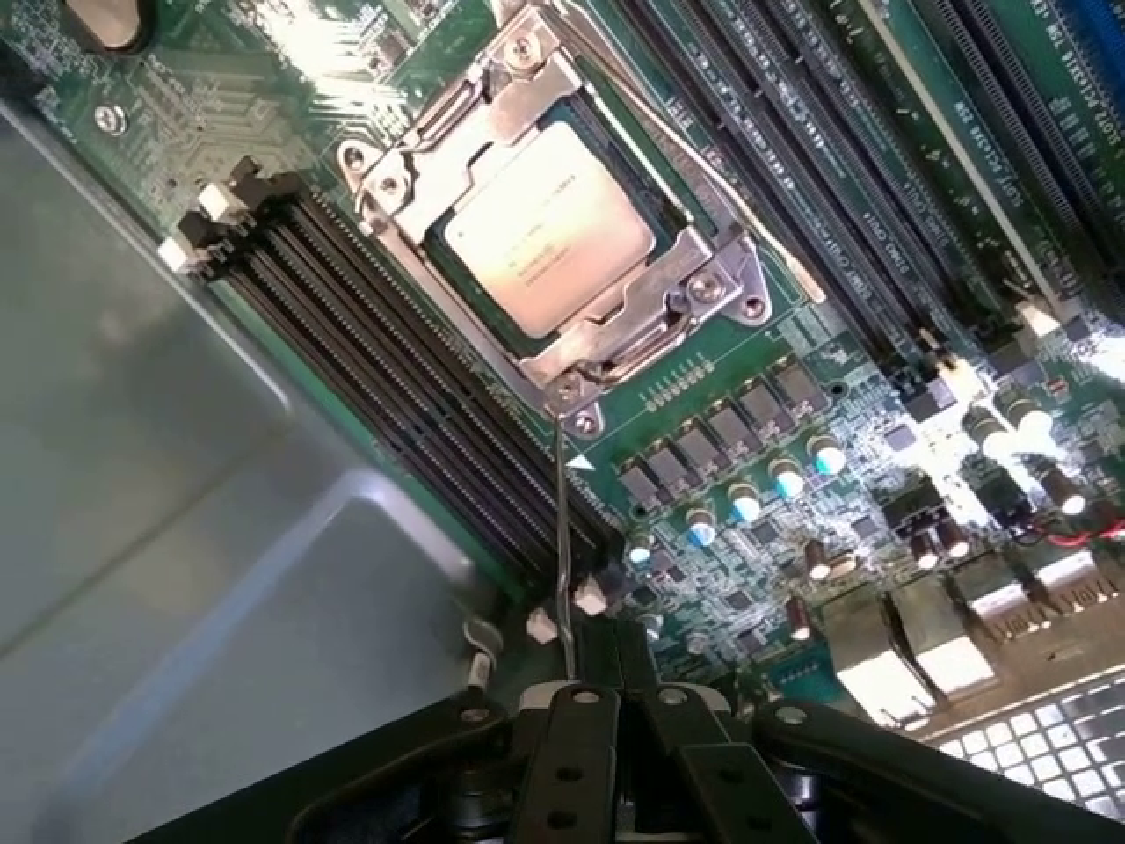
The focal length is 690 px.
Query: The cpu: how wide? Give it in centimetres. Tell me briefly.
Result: 4.3 centimetres or so.
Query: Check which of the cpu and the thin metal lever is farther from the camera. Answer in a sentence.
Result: The thin metal lever is the farther one.
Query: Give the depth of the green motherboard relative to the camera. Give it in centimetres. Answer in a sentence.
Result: It's about 19.0 centimetres away.
